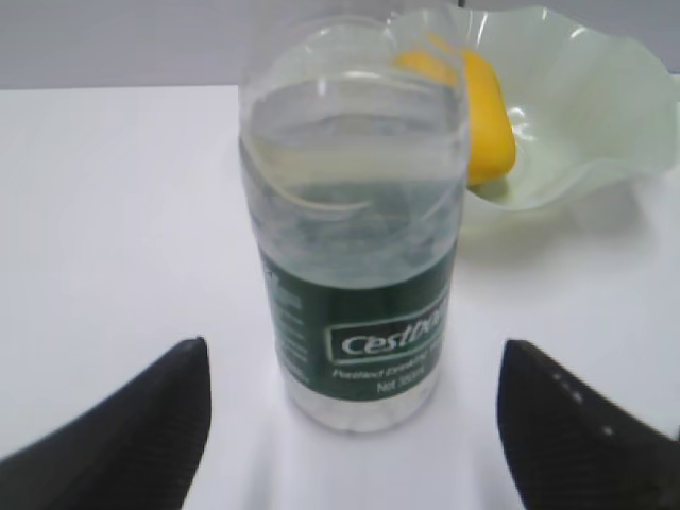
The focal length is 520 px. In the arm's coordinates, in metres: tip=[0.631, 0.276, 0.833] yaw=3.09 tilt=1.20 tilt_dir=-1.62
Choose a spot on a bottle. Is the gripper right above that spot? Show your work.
Bottle: at (356, 244)
Where the gripper would land: (344, 498)
Gap right in the image ≈ 0.001 m
Gap up in the image ≈ 0.024 m
Image right, in the arm's axes = (cos(yaw), sin(yaw)) = (cos(3.09), sin(3.09)) = (-0.999, 0.052)
Image up, in the arm's axes = (-sin(yaw), cos(yaw)) = (-0.052, -0.999)
Move = gap right × image right + gap up × image up = 0.001 × (-0.999, 0.052) + 0.024 × (-0.052, -0.999) = (-0.002, -0.024) m
Goal = tip + move = (0.631, 0.276) + (-0.002, -0.024) = (0.629, 0.252) m
Distance to move = √((-0.002)² + (-0.024)²) = 0.024 m
Lined up (within 0.02 m)? 0.024 ≥ 0.02, so no
